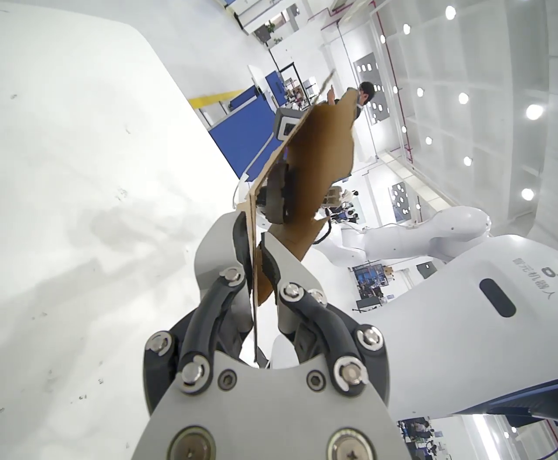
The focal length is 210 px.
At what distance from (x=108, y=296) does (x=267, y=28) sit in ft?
25.59

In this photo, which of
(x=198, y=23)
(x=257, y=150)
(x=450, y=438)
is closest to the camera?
(x=257, y=150)

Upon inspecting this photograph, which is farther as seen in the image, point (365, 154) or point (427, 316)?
point (365, 154)

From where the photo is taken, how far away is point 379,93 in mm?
5831

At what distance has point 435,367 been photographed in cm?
32.3

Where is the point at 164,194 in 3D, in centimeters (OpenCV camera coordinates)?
(-20.4, -7.7, 39.3)

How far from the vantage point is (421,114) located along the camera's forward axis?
5293mm

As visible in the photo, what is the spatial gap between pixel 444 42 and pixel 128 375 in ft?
20.98

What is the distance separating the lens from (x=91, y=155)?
11.33 inches

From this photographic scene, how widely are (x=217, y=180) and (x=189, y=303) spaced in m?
0.35

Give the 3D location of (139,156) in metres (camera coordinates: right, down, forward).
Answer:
(-0.239, -0.142, 0.368)

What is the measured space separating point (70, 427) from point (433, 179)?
7.49 meters

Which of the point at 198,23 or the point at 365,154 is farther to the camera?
the point at 365,154

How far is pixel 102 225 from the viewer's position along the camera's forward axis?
27.1 cm

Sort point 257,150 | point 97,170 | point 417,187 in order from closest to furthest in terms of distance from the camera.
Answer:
1. point 97,170
2. point 257,150
3. point 417,187

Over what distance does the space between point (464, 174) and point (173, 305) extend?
21.545ft

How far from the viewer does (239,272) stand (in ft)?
0.30

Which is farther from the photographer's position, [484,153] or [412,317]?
[484,153]

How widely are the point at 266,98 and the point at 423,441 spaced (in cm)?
711.2

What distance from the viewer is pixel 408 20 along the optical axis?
4.28m

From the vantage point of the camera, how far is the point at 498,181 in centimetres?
385.8

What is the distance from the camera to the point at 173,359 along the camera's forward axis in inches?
2.66

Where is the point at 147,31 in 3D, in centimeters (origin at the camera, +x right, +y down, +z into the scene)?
(-116.4, -189.9, 178.8)
